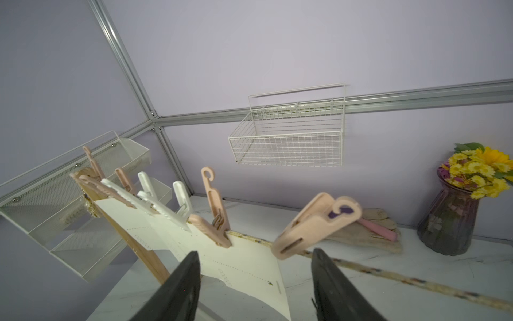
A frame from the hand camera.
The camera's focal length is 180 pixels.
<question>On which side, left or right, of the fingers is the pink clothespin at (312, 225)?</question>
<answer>Right.</answer>
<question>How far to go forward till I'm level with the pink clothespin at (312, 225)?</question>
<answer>Approx. 1.9 centimetres.</answer>
